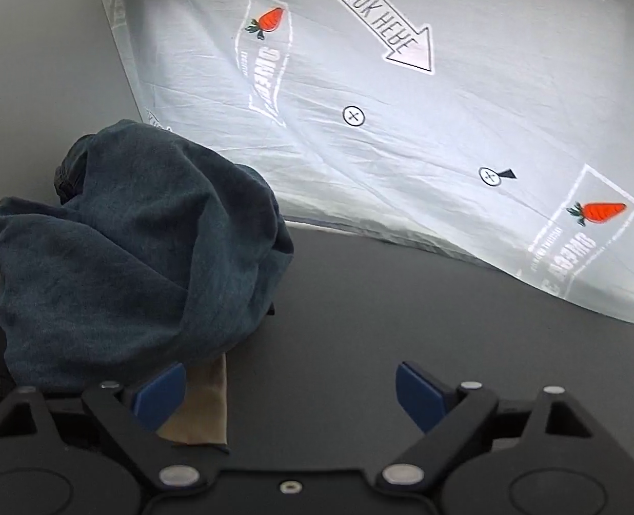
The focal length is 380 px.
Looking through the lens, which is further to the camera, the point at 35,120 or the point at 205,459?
the point at 35,120

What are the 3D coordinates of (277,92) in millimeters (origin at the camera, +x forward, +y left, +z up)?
(532, 56, 248)

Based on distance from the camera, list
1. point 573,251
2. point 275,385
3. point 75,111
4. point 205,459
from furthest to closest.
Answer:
point 75,111 > point 573,251 > point 275,385 > point 205,459

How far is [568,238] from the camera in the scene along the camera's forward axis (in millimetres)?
422

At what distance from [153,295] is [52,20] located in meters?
0.56

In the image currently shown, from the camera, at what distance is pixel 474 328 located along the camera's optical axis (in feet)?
1.33

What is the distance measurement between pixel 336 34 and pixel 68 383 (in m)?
0.47

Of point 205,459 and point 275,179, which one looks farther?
point 275,179

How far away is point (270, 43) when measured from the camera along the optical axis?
1.582 feet

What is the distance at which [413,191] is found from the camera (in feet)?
1.72

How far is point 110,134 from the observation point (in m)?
0.34

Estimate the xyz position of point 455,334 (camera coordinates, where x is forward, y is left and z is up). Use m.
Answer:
(0.402, -0.155, -0.084)

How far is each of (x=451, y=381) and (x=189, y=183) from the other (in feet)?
1.02

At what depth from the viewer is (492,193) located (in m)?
0.46

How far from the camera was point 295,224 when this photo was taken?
58.9 centimetres

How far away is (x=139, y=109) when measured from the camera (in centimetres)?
62.2

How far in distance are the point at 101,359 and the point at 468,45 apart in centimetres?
45.5

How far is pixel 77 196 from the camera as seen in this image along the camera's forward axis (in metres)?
0.31

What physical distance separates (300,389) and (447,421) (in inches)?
11.95

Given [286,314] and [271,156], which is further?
[271,156]

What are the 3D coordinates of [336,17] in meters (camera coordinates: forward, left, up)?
(0.408, -0.028, 0.299)

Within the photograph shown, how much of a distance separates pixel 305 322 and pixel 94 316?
23.7 centimetres

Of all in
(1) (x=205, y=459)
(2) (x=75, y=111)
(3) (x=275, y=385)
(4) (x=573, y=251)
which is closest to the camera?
(1) (x=205, y=459)
